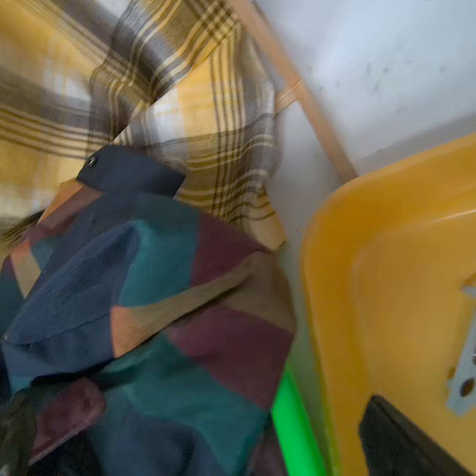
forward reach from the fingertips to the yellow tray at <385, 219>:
14.0 centimeters.
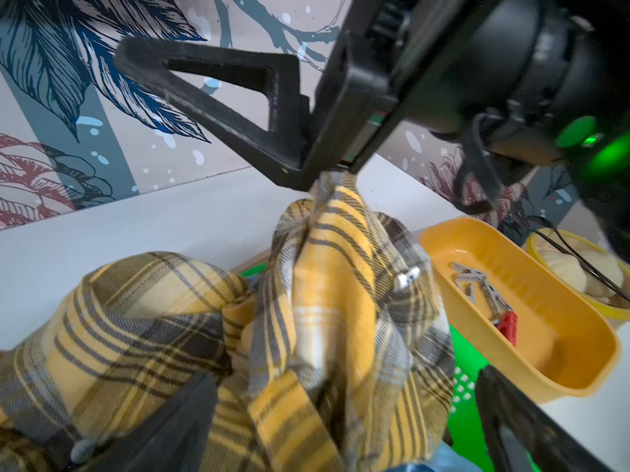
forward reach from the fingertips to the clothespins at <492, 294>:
25.4 centimeters.
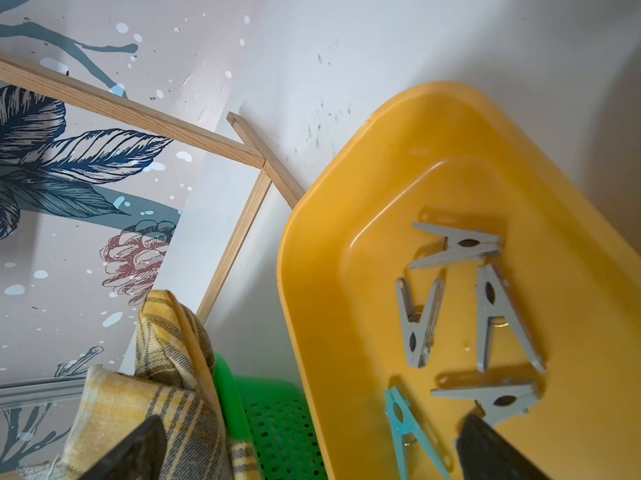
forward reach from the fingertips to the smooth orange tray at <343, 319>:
12.8 centimeters.
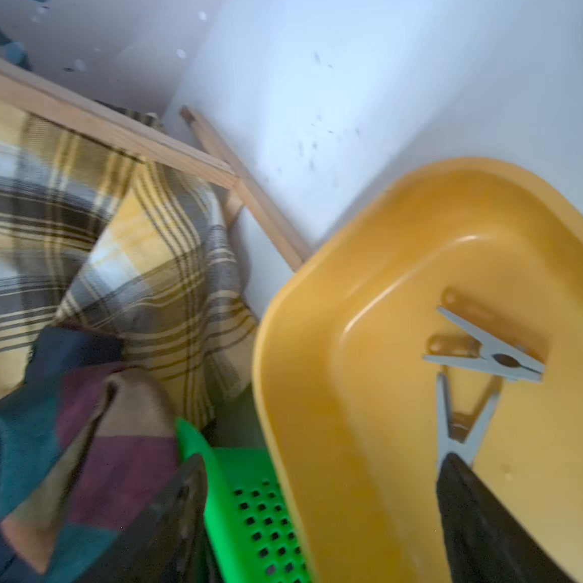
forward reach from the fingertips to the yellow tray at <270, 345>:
9.4 centimeters.
